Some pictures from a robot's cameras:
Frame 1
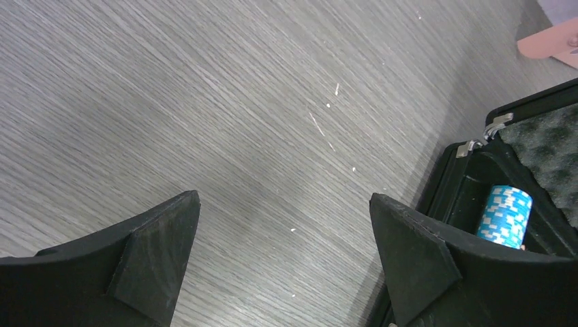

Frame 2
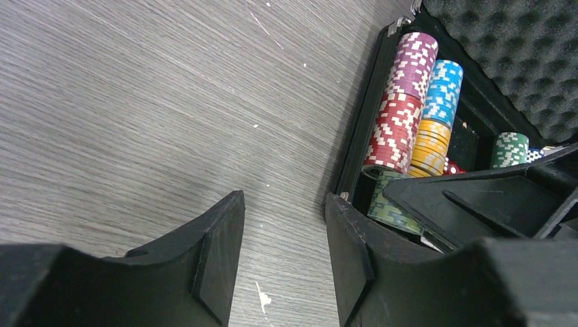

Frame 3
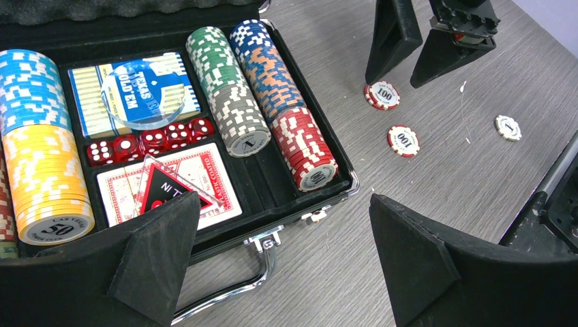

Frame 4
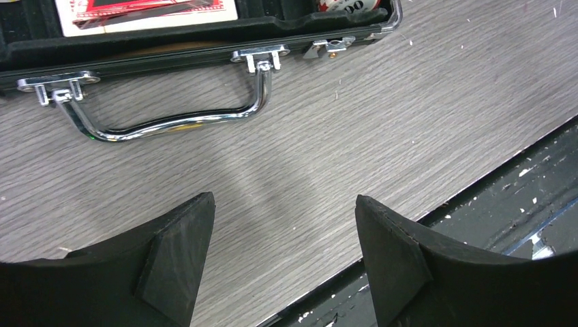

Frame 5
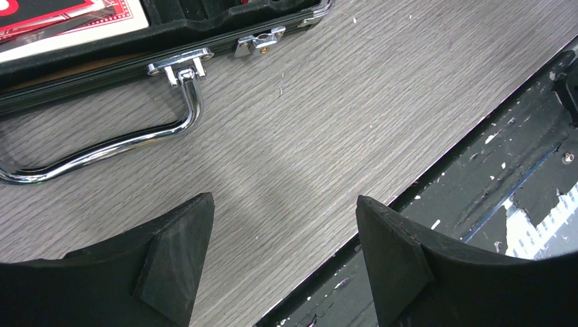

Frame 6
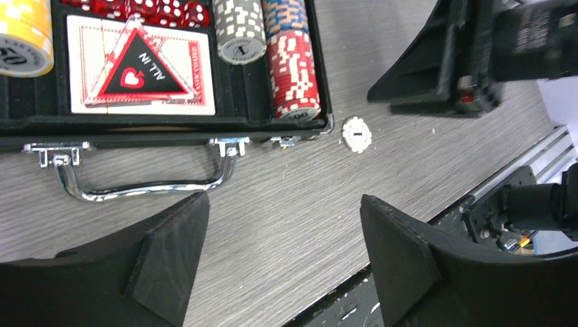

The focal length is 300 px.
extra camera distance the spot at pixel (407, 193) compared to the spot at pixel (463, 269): 11.1 inches
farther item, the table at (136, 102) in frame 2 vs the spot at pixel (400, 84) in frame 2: the spot at pixel (400, 84) in frame 2
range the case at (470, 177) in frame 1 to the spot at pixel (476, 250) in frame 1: 9.9 inches
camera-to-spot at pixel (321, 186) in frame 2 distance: 9.8 inches
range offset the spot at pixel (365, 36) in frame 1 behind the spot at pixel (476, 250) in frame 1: 7.6 inches
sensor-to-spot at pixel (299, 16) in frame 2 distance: 9.9 inches
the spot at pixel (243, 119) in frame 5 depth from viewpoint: 7.6 inches
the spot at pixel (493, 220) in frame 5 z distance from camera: 10.0 inches
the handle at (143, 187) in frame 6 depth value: 8.2 inches
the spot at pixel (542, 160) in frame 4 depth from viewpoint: 10.5 inches
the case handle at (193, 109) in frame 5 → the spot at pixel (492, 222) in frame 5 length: 10.2 inches
